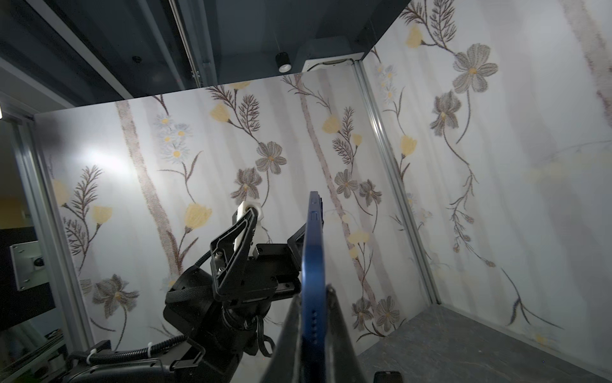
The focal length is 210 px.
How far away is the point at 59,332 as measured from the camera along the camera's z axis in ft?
1.679

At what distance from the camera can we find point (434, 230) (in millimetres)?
789

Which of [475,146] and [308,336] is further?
[475,146]

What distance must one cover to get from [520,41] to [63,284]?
1168mm

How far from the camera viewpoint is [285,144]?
76.9 cm

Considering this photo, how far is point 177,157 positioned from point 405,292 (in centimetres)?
92.0

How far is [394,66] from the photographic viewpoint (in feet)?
2.481

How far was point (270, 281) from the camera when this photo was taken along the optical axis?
0.261m

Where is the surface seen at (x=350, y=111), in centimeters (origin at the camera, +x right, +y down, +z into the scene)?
(14.5, -27.0, 86.3)

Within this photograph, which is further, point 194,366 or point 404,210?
point 404,210

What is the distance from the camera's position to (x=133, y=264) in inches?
23.35

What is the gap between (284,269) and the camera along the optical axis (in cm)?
29.5

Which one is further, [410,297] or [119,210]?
[410,297]

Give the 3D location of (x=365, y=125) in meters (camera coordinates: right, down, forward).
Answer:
(0.209, -0.220, 0.877)

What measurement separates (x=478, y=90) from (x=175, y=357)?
2.615 ft

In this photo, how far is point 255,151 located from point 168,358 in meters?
0.546

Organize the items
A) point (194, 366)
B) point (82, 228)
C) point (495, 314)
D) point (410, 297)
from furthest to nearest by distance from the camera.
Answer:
point (410, 297)
point (495, 314)
point (82, 228)
point (194, 366)

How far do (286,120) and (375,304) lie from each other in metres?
0.708

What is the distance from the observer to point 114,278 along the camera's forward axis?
57.6cm

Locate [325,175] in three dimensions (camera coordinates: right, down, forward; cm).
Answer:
(4.4, -2.9, 80.3)

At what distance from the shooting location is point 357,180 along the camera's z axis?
83.9 cm

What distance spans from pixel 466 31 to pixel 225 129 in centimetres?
71.9

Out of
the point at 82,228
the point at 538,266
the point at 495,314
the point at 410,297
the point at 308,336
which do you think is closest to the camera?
the point at 308,336
